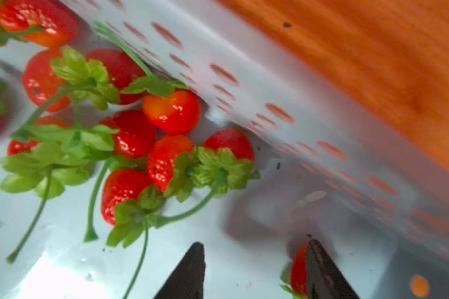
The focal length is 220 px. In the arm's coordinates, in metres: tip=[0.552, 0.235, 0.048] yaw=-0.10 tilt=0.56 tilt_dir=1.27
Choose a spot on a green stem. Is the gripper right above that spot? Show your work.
Green stem: at (12, 256)
Where the gripper would land: (253, 236)
Error right in the picture ≈ -0.113 m
Error up in the picture ≈ -0.005 m
Picture right, in the arm's axes = (cos(yaw), sin(yaw)) = (cos(-0.10), sin(-0.10)) = (0.995, -0.100)
Picture up, in the arm's axes = (-sin(yaw), cos(yaw)) = (0.100, 0.995)
Move = error right × picture right + error up × picture up = -0.113 × (0.995, -0.100) + (-0.005) × (0.100, 0.995) = (-0.113, 0.006) m
New position = tip + move = (0.552, 0.235) + (-0.113, 0.006) = (0.439, 0.241) m
Length of the move = √((-0.113)² + 0.006²) = 0.113 m
Lined up (within 0.02 m)? 0.113 ≥ 0.02, so no
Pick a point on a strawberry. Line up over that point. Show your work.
Strawberry: at (172, 113)
Where the gripper would land: (253, 236)
Error right in the picture ≈ -0.040 m
Error up in the picture ≈ 0.057 m
Picture right, in the arm's axes = (cos(yaw), sin(yaw)) = (cos(-0.10), sin(-0.10)) = (0.995, -0.100)
Picture up, in the arm's axes = (-sin(yaw), cos(yaw)) = (0.100, 0.995)
Move = error right × picture right + error up × picture up = -0.040 × (0.995, -0.100) + 0.057 × (0.100, 0.995) = (-0.034, 0.061) m
New position = tip + move = (0.552, 0.235) + (-0.034, 0.061) = (0.518, 0.296) m
Length of the move = √((-0.034)² + 0.061²) = 0.070 m
Lined up before the move (within 0.02 m)? 0.070 ≥ 0.02, so no
